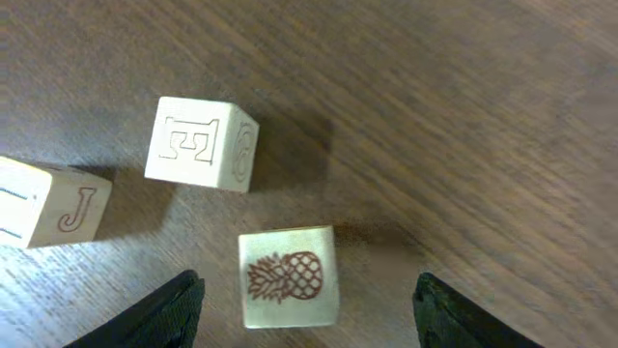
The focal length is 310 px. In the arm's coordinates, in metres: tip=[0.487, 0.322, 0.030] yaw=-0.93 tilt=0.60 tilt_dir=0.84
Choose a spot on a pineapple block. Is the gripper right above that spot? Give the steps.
Pineapple block: at (288, 276)
Spot straight below the gripper: (306, 286)
Gap right in the picture ~ -0.005 m
Gap up in the picture ~ 0.003 m
Picture right, in the arm's axes = (cos(yaw), sin(yaw)) = (cos(-0.93), sin(-0.93)) = (0.598, -0.802)
Picture up, in the arm's axes = (-sin(yaw), cos(yaw)) = (0.802, 0.598)
Move = gap right * picture right + gap up * picture up = -0.005 * (0.598, -0.802) + 0.003 * (0.802, 0.598) = (-0.001, 0.006) m
New position = tip + move = (0.487, 0.322) + (-0.001, 0.006) = (0.486, 0.328) m
Length of the move = sqrt((-0.001)**2 + 0.006**2) = 0.006 m
Lined up (within 0.02 m)? 0.006 < 0.02, so yes
